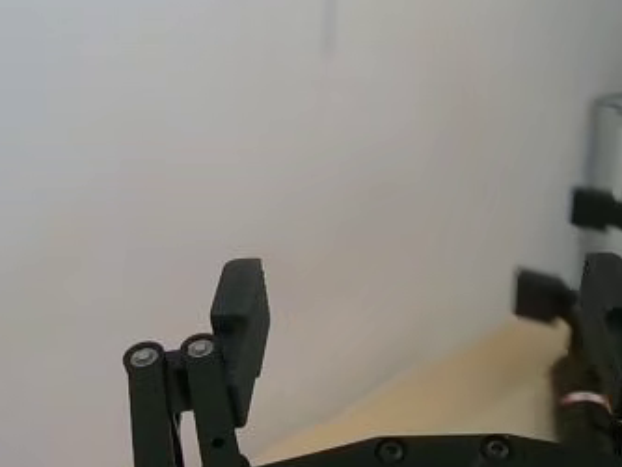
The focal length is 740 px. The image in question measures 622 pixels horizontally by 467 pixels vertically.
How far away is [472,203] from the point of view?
0.668 m

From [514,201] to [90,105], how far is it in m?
0.446

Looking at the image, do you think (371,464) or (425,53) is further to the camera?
(425,53)

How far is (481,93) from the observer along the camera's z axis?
637mm

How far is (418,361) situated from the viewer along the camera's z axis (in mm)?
664

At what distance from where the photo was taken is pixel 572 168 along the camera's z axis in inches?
30.21

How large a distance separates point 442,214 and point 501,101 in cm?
12.3

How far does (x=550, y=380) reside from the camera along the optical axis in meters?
0.634

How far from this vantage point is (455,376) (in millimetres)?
592

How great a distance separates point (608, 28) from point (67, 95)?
23.25 inches

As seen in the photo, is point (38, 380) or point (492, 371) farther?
point (492, 371)

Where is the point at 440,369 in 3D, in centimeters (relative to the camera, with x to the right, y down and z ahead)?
(10.5, 11.0, 58.7)

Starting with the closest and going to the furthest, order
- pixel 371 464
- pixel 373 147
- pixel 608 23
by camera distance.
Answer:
pixel 371 464 < pixel 373 147 < pixel 608 23

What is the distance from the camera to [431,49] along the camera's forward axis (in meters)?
0.579

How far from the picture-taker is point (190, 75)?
444 millimetres

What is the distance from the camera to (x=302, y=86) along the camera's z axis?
505 mm

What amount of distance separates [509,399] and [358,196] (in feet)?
0.764

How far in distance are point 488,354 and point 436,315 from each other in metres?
0.070

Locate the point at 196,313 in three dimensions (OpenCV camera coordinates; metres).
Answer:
(-0.072, 0.052, 0.489)

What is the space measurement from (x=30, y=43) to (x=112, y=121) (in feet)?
0.202

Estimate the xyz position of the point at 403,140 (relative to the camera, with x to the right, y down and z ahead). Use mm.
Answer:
(75, -75, 585)

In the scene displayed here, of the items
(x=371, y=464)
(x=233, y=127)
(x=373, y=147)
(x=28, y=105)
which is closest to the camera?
(x=371, y=464)

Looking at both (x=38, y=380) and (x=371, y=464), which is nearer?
(x=371, y=464)
